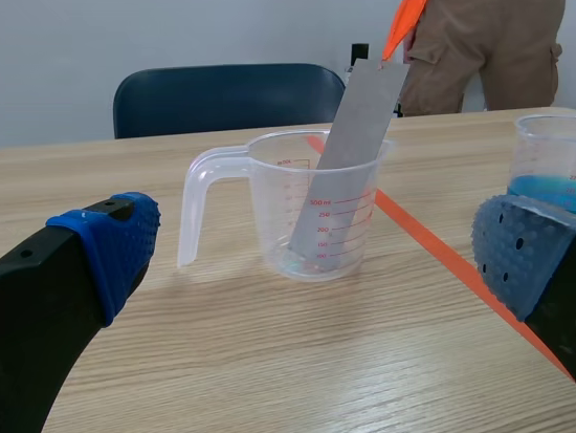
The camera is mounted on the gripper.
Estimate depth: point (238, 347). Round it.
Roughly 23 cm

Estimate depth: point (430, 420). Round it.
Roughly 19 cm

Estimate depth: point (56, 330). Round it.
Roughly 8 cm

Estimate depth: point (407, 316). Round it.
Roughly 26 cm

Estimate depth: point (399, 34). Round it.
Roughly 29 cm

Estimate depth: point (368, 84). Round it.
Roughly 29 cm

